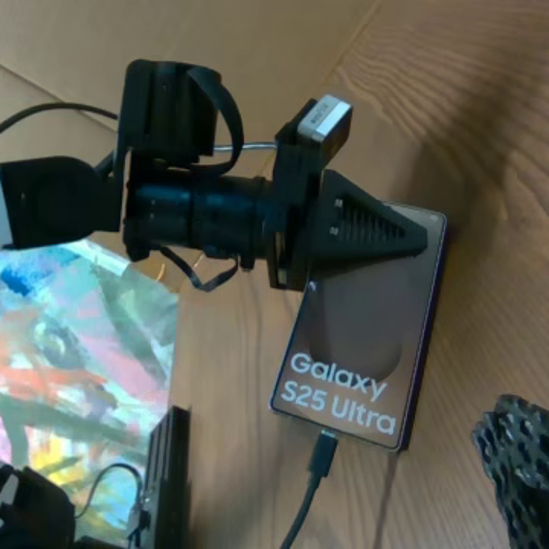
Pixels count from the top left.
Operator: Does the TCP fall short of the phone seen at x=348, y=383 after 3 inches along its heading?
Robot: Yes
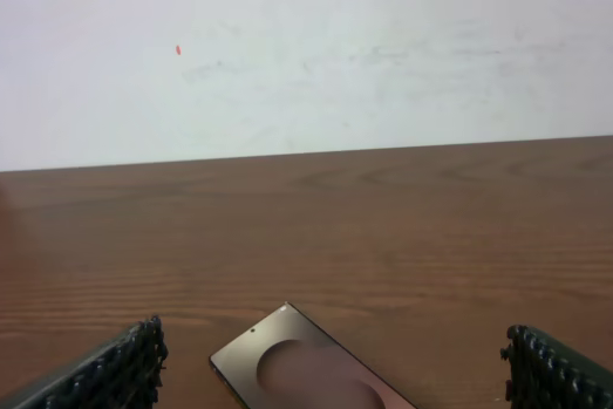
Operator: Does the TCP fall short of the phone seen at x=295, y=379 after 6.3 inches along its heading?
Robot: No
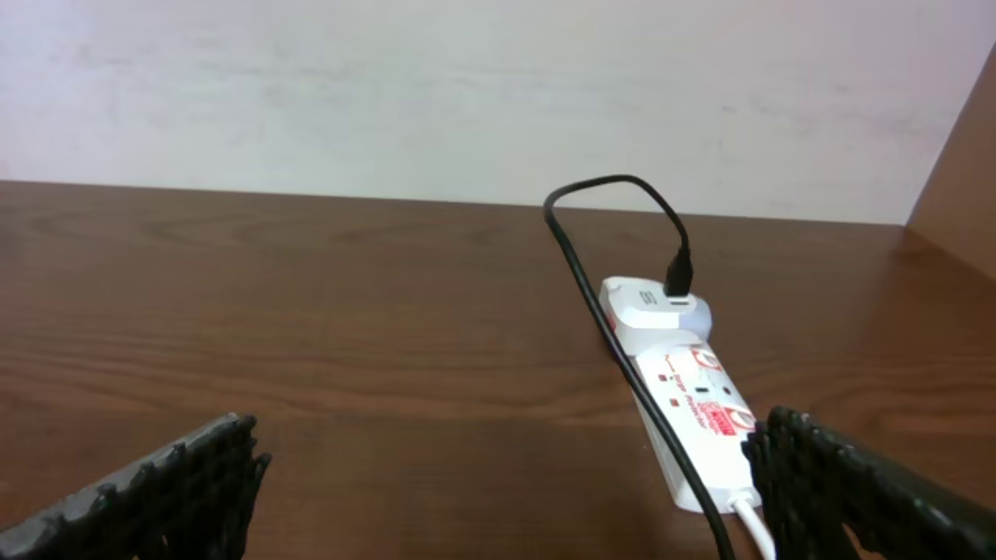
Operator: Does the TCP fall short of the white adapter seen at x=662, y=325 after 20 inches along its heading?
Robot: No
